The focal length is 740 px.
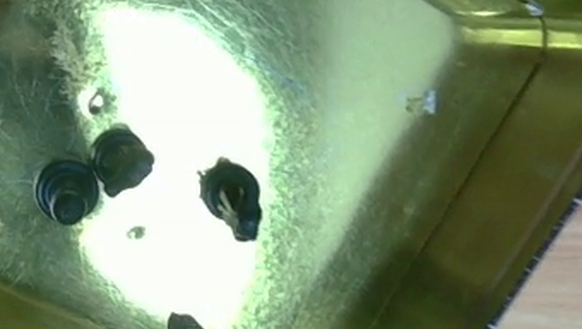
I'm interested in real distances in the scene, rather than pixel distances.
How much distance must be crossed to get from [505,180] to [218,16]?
0.330ft

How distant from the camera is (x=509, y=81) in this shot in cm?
26.0

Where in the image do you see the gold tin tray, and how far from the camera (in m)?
[454,86], 0.255 m

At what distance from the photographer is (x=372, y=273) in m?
0.260

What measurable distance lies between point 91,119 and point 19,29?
0.034m

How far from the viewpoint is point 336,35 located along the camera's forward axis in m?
0.240

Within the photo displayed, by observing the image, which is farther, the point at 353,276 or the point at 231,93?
the point at 353,276

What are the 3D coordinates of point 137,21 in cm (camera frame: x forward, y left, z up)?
(21.9, 4.6, 4.3)

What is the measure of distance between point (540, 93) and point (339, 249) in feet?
0.251

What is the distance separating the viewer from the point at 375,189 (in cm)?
25.4

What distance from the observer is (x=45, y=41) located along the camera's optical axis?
0.212 meters

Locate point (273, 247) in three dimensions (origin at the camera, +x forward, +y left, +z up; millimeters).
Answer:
(248, 7, -28)

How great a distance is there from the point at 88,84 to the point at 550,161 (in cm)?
13.5

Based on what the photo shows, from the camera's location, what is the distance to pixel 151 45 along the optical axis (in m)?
0.222

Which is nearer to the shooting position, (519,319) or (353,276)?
(353,276)

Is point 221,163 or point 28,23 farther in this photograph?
point 221,163

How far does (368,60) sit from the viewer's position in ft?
0.802

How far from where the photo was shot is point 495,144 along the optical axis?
0.853ft
